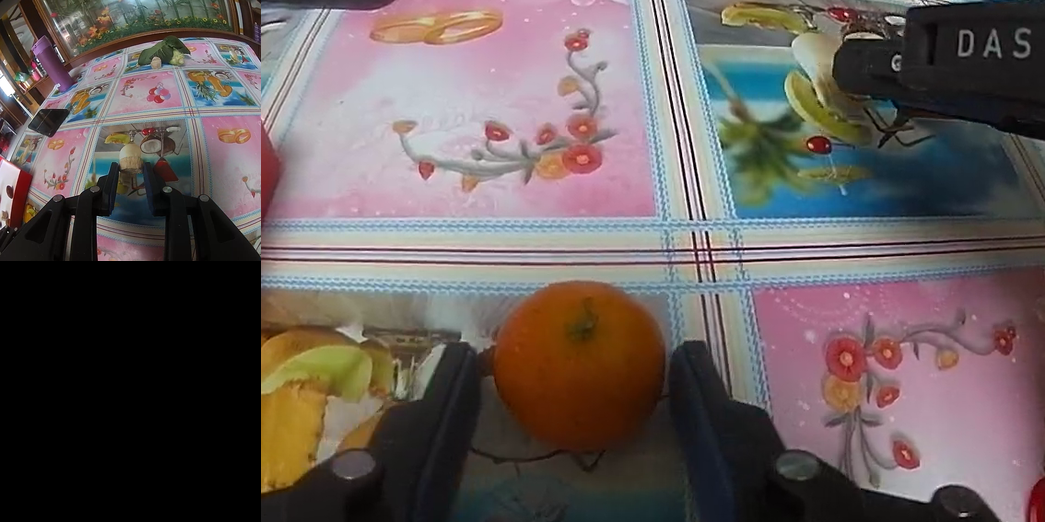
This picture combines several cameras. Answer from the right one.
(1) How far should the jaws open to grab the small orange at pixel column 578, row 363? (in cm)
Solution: I'd estimate 3.6 centimetres.
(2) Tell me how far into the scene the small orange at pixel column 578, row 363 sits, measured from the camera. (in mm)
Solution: Estimated at 104 millimetres.
